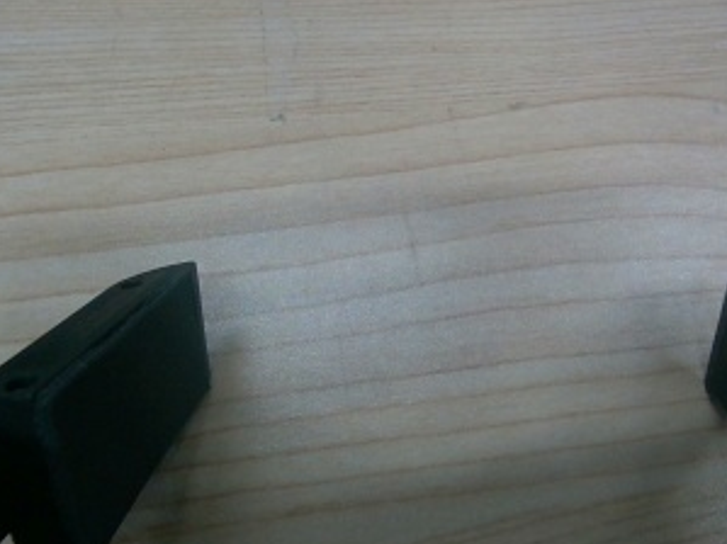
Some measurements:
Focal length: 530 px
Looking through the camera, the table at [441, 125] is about 12.3 centimeters away.
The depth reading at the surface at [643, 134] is 11.8 centimeters.
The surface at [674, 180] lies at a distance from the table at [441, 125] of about 5.4 centimeters.
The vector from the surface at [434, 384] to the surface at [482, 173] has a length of 4.9 centimeters.
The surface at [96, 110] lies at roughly 13.2 centimeters from the camera.
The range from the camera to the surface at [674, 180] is 11.3 centimeters.
